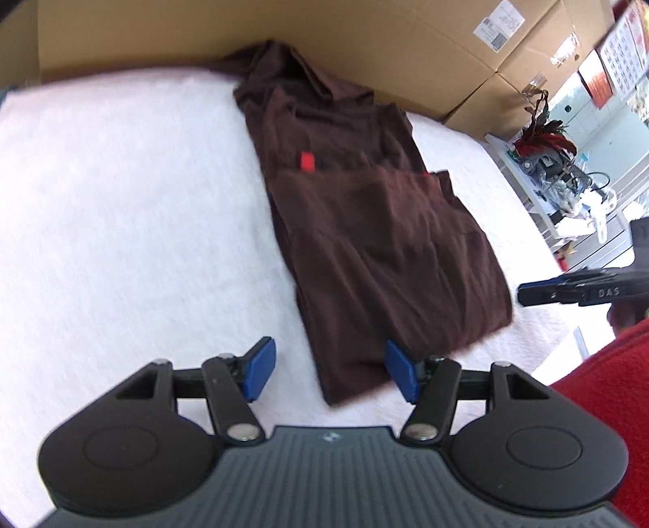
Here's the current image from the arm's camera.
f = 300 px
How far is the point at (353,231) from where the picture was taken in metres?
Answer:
The point at (353,231) sits about 0.227 m away.
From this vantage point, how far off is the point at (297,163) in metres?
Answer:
Somewhere near 0.237 m.
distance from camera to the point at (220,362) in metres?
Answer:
0.093 m, roughly.
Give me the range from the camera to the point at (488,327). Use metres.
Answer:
The depth is 0.240 m.
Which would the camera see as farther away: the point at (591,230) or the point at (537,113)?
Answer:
The point at (591,230), by depth.
